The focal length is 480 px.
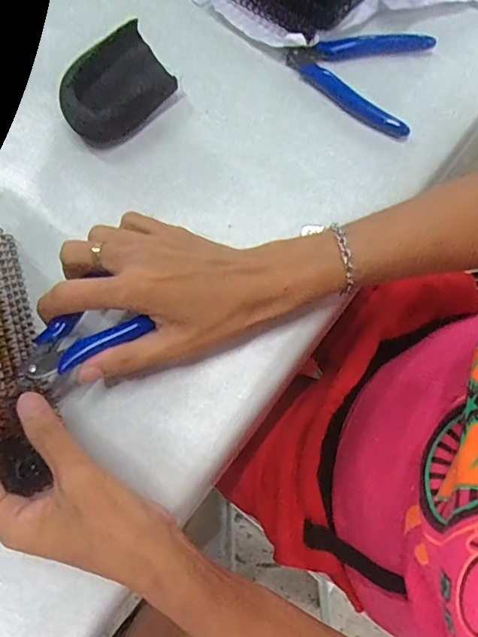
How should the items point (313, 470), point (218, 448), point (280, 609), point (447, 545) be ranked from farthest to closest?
point (313, 470)
point (218, 448)
point (280, 609)
point (447, 545)

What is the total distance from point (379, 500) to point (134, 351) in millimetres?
227

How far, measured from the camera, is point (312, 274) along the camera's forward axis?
295mm

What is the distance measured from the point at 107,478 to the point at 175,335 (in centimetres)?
8.9

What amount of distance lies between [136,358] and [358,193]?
0.657 feet

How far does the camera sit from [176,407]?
323 mm

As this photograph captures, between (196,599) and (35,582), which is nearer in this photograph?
(196,599)

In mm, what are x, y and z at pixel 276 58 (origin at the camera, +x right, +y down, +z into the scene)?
(30, -202, 372)

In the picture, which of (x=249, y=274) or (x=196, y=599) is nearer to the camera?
(x=196, y=599)

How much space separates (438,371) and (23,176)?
0.357m

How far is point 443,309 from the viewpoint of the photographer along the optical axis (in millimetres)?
463

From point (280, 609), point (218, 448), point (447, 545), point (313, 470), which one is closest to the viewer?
point (447, 545)

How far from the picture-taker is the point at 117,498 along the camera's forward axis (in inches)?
10.06

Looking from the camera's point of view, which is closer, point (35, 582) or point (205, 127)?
point (35, 582)

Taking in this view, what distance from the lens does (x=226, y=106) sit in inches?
14.51

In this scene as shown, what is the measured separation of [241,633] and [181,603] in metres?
0.037

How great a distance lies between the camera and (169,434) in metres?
0.320

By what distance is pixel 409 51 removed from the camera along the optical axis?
369 mm

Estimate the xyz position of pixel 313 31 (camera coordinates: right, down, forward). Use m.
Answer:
(0.057, -0.218, 0.362)

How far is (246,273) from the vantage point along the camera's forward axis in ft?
0.973

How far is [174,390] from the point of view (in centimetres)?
32.5

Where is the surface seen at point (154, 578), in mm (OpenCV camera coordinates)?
(-44, 135, 248)

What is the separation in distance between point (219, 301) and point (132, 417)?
10.3cm
